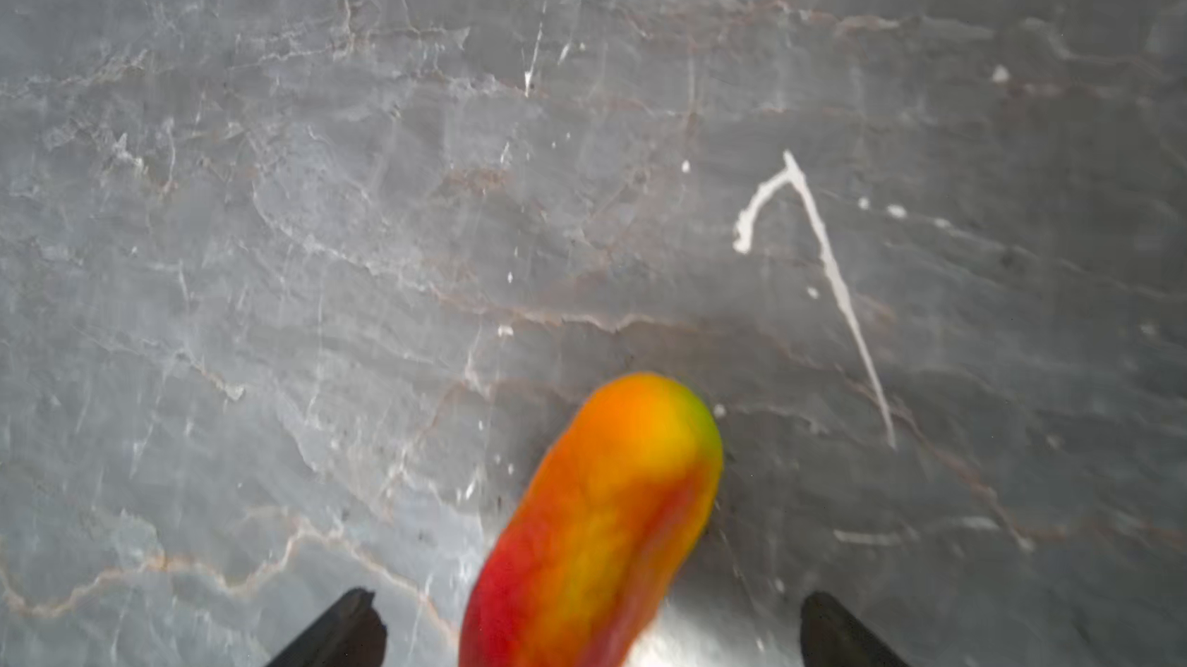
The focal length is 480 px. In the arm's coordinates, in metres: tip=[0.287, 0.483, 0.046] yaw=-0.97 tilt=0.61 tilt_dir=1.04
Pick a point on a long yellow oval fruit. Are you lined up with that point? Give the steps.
Long yellow oval fruit: pixel (598, 540)
Where the gripper would land if lowered vertically: (593, 610)
Gap right in the picture ≈ 0.002 m
Gap up in the picture ≈ 0.014 m
Picture right, in the arm's axes = (cos(yaw), sin(yaw)) = (cos(-0.97), sin(-0.97)) = (0.565, -0.825)
Picture up, in the arm's axes = (-sin(yaw), cos(yaw)) = (0.825, 0.565)
Move = gap right × picture right + gap up × picture up = 0.002 × (0.565, -0.825) + 0.014 × (0.825, 0.565) = (0.013, 0.006) m
New position = tip + move = (0.287, 0.483) + (0.013, 0.006) = (0.300, 0.489) m
Distance to move = √(0.013² + 0.006²) = 0.014 m
Lined up (within 0.02 m)? 0.014 < 0.02, so yes
